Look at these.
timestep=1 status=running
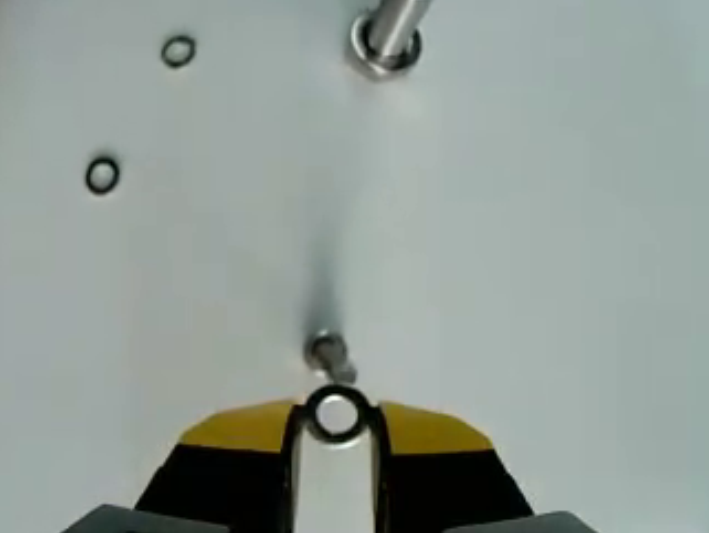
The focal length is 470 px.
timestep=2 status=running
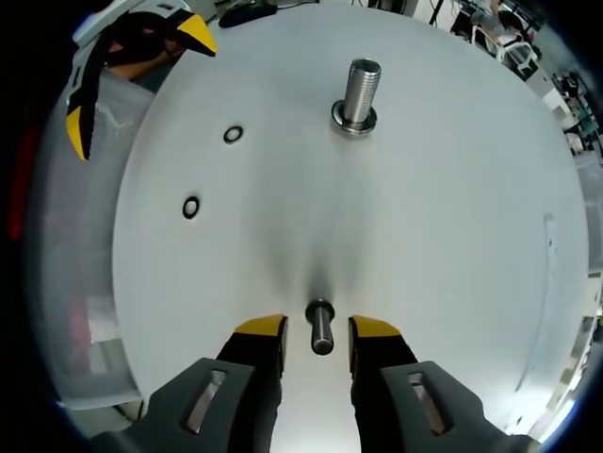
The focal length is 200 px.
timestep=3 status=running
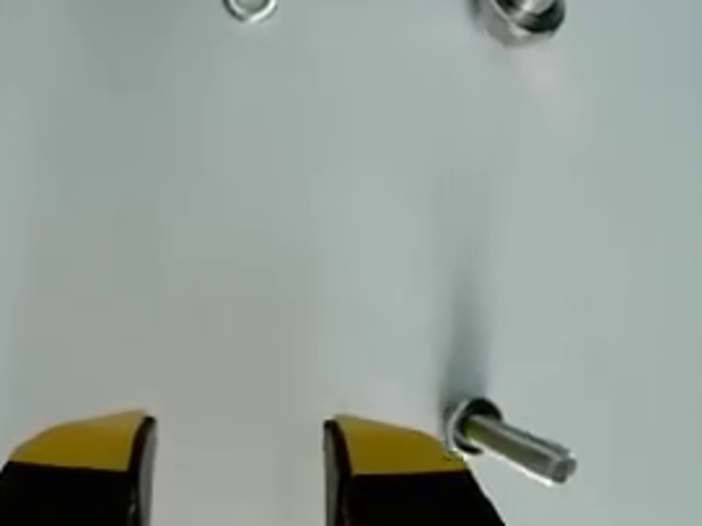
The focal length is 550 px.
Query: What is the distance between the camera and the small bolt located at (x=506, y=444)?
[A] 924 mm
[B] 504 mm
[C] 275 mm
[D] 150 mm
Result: [D] 150 mm
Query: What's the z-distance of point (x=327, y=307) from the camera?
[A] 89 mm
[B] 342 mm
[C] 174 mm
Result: [C] 174 mm
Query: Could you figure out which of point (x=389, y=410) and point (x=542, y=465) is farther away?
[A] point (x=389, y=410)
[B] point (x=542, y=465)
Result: [A] point (x=389, y=410)
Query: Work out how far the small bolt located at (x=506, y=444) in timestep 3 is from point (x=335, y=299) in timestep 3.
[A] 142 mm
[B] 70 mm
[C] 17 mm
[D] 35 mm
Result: [B] 70 mm
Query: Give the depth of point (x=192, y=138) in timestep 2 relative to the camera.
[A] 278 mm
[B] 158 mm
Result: [B] 158 mm
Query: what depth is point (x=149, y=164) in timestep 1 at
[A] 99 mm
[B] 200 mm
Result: [B] 200 mm
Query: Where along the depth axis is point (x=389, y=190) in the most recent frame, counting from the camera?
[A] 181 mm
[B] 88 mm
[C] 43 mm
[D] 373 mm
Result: [A] 181 mm
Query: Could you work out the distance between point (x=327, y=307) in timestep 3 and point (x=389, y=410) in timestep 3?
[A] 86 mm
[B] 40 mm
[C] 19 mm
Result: [B] 40 mm
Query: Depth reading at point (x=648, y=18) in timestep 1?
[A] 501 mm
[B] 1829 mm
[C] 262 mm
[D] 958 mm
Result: [C] 262 mm
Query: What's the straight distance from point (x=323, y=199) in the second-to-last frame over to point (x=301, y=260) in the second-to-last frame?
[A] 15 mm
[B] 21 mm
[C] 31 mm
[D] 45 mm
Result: [D] 45 mm
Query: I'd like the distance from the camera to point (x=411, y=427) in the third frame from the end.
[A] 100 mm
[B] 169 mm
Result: [A] 100 mm
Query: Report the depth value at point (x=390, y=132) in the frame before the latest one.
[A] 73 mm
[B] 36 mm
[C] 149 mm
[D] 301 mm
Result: [C] 149 mm
